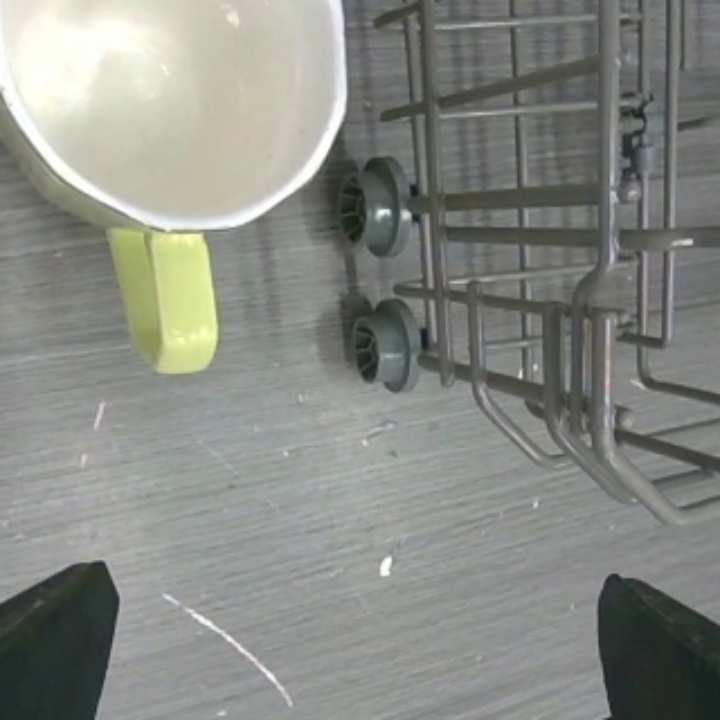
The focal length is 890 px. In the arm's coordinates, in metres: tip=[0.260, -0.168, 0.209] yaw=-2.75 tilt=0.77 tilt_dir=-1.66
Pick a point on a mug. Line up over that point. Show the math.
Mug: pixel (169, 75)
Going straight down, the gripper lands at: (135, 423)
Error right in the picture ≈ 0.012 m
Error up in the picture ≈ 0.117 m
Picture right, in the arm's axes = (cos(yaw), sin(yaw)) = (cos(-2.75), sin(-2.75)) = (-0.924, -0.382)
Picture up, in the arm's axes = (-sin(yaw), cos(yaw)) = (0.382, -0.924)
Move = error right × picture right + error up × picture up = 0.012 × (-0.924, -0.382) + 0.117 × (0.382, -0.924) = (0.034, -0.113) m
New position = tip + move = (0.260, -0.168) + (0.034, -0.113) = (0.294, -0.281) m
Distance to move = √(0.034² + (-0.113)²) = 0.118 m
Lined up to begin with (within 0.02 m)? 0.118 ≥ 0.02, so no
